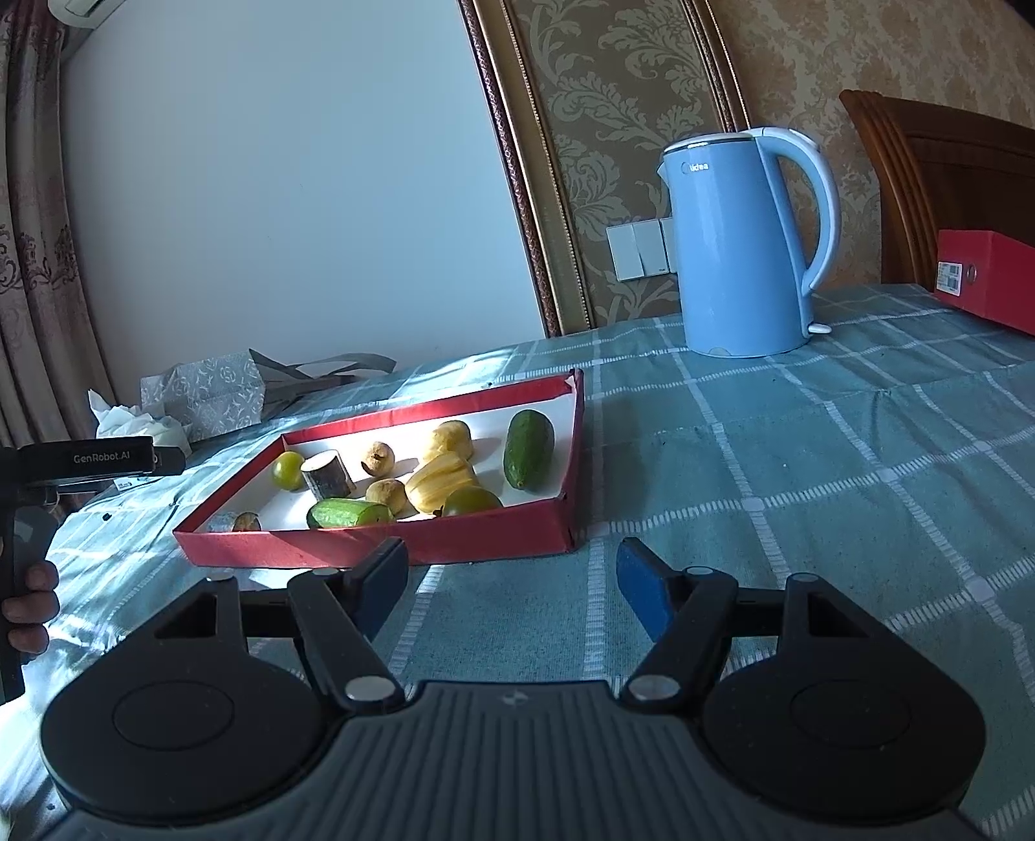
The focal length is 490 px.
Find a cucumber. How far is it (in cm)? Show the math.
Location: (530, 447)
Endpoints: (505, 446), (553, 454)
Size in pixels = sqrt((553 - 505)**2 + (454 - 446)**2) = 49 px
Real size ~ 3.2 cm
Distance = focal length * real size / size in pixels = 490 * 3.2 / 49 = 32.0 cm
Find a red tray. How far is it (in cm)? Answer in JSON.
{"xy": [475, 539], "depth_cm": 24.7}
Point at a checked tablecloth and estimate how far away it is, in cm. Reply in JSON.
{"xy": [808, 453], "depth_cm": 26.4}
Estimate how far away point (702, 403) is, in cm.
37.2
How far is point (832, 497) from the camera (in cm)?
22.0
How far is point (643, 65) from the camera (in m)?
0.587
